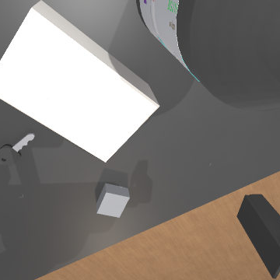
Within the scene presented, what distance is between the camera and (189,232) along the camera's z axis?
1357mm

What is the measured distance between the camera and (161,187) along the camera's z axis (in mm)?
276

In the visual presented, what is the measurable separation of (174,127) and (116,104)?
0.081 metres

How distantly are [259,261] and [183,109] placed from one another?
1.602 metres

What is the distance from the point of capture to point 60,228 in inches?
11.28

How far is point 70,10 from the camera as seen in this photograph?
0.581ft

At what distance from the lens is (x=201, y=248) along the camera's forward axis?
4.715 feet

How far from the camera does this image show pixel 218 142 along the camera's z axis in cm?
25.8

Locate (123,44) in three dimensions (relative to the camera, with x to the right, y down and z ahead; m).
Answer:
(-0.012, -0.068, 0.196)

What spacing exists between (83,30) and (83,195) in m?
0.155

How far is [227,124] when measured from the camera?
0.248 m

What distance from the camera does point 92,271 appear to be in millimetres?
1423

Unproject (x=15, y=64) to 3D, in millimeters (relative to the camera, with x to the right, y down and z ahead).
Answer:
(-71, -43, 149)
